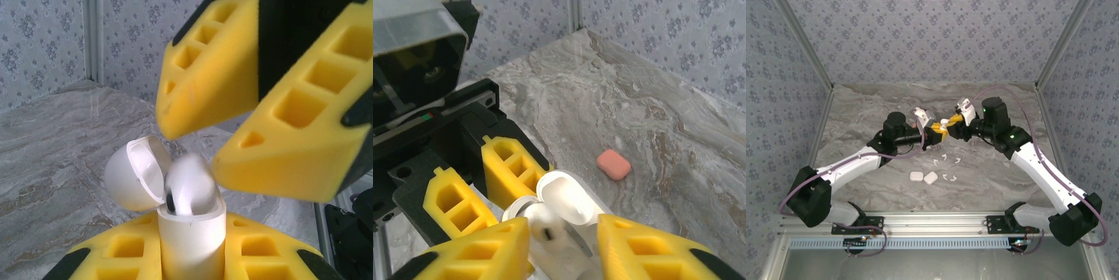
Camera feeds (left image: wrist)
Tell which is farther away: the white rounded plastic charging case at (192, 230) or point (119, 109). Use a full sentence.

Of the white rounded plastic charging case at (192, 230) and point (119, 109), the one sitting further away is point (119, 109).

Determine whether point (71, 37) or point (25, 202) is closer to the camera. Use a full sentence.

Checking point (71, 37) against point (25, 202), the one with less depth is point (25, 202).

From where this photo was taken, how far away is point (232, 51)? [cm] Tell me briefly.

The distance from the camera to point (232, 51) is 8.2cm.

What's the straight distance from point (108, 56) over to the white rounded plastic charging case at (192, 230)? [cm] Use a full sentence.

Between point (108, 56) and the white rounded plastic charging case at (192, 230), the distance is 78.0cm.

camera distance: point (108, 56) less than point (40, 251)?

No.

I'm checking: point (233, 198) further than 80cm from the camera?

No.

